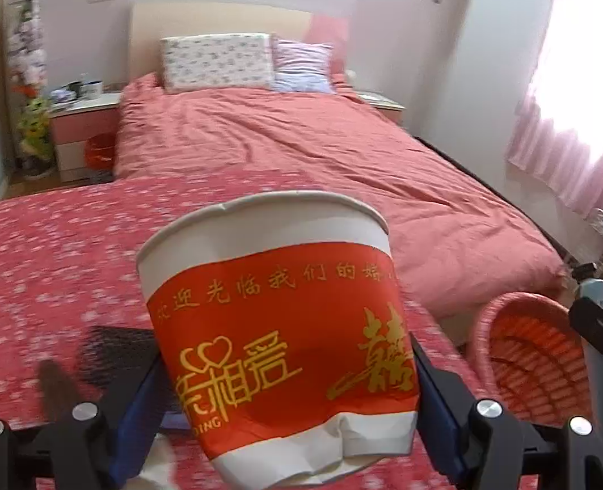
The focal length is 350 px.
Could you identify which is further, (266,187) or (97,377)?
(266,187)

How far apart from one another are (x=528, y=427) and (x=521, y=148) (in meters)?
2.732

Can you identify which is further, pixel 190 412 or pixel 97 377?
pixel 97 377

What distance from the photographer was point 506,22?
6.593 ft

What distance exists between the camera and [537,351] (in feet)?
1.396

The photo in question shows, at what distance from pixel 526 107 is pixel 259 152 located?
6.821 ft

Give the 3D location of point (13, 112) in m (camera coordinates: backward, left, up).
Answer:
(-1.469, 1.734, 0.830)

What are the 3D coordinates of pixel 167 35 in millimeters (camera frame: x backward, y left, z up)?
(-1676, 771, 1240)

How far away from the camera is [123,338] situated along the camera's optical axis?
22.7 centimetres

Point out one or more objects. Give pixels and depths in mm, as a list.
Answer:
- brown strip [55, 389]: 185 mm
- paper cup [280, 338]: 86 mm

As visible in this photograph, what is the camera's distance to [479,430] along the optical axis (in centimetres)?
6.7

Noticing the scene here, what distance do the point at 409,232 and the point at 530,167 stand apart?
1.889 metres

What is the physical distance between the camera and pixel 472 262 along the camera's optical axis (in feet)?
2.884

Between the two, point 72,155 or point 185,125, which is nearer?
point 185,125

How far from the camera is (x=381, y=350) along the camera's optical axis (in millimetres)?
89

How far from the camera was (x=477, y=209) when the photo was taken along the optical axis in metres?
1.160

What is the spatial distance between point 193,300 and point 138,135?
1.362 meters

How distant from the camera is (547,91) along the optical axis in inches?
72.64
